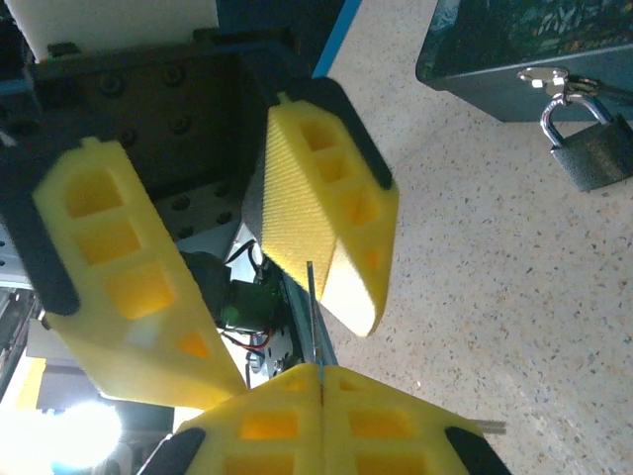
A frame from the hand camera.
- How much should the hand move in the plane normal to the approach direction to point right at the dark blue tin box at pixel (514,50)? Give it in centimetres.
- Move 8.6 centimetres to the right and 7.3 centimetres up.
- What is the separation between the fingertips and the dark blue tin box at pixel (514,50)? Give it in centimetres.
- approx 16.8 centimetres
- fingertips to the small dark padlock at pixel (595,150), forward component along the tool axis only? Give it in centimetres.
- 11.3 centimetres.
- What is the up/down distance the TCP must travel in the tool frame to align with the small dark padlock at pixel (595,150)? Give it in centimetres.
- 3.1 centimetres up relative to the gripper axis.
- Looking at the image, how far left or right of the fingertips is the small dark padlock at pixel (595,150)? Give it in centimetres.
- My estimate is 12.9 centimetres to the right.
